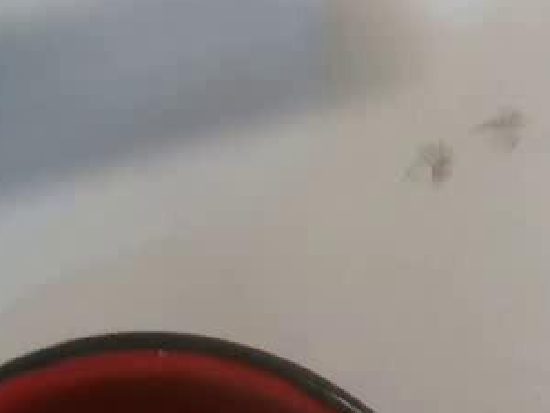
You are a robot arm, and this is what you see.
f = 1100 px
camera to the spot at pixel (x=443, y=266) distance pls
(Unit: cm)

28.9 cm

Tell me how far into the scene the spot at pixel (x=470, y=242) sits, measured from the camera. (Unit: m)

0.290 m

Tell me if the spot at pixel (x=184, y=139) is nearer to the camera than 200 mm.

No

